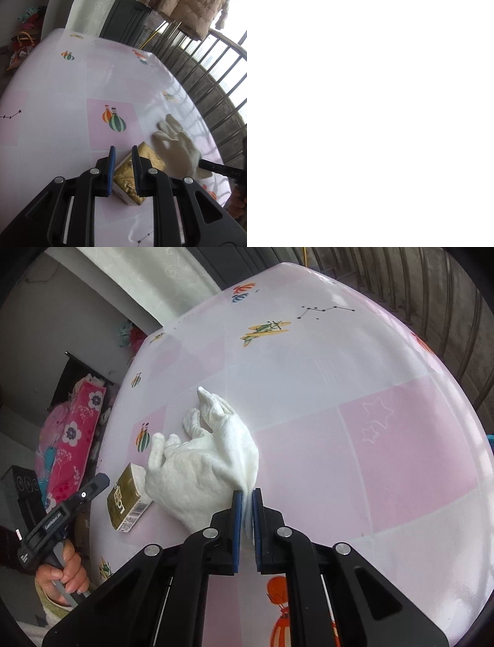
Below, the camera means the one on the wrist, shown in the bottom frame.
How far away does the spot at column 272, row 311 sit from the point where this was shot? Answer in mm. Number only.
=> 227
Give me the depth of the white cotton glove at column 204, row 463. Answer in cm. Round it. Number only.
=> 14
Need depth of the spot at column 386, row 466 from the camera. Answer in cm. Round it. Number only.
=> 10
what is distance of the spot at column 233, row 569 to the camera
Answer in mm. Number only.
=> 63
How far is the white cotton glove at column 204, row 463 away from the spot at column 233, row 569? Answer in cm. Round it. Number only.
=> 9
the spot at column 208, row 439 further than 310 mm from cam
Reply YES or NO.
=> NO
